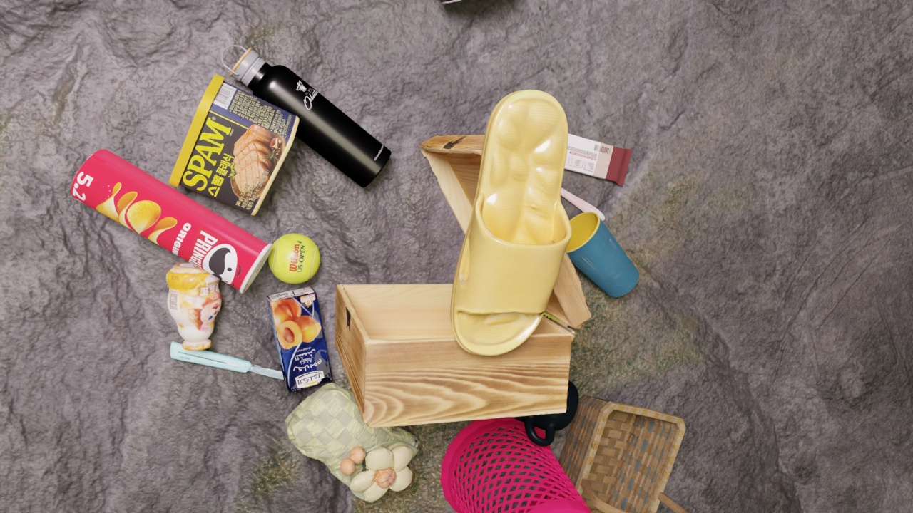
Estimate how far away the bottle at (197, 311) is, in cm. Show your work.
Edge pixels: (190, 263), (192, 350)
True span across the view: about 11.0 cm
Span in the image = sqrt((192 - 190)^2 + (350 - 263)^2) = 87 px
Focal length: about 650 px
Distance = focal length * true span / span in the image = 650 * 11.0 / 87 = 82.2 cm
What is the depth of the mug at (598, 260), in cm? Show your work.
Edge pixels: (570, 219), (625, 294)
True span across the view: about 13.8 cm
Span in the image = sqrt((625 - 570)^2 + (294 - 219)^2) = 93 px
Distance = focal length * true span / span in the image = 650 * 13.8 / 93 = 96.5 cm
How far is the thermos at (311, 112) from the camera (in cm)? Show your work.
Edge pixels: (238, 57), (379, 173)
True span across the view: about 22.8 cm
Span in the image = sqrt((379 - 238)^2 + (173 - 57)^2) = 183 px
Distance = focal length * true span / span in the image = 650 * 22.8 / 183 = 81.0 cm
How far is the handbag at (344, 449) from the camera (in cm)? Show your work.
Edge pixels: (302, 401), (409, 485)
True span across the view: about 18.5 cm
Span in the image = sqrt((409 - 302)^2 + (485 - 401)^2) = 136 px
Distance = focal length * true span / span in the image = 650 * 18.5 / 136 = 88.4 cm
